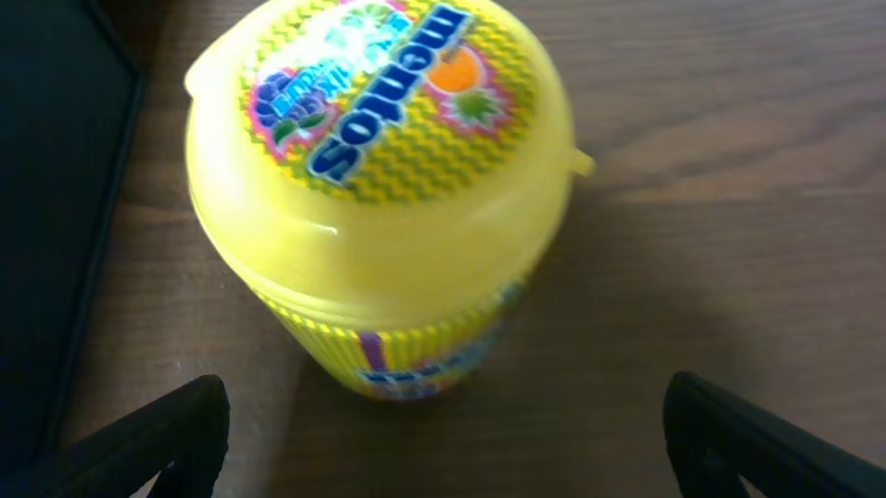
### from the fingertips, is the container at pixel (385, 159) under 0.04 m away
no

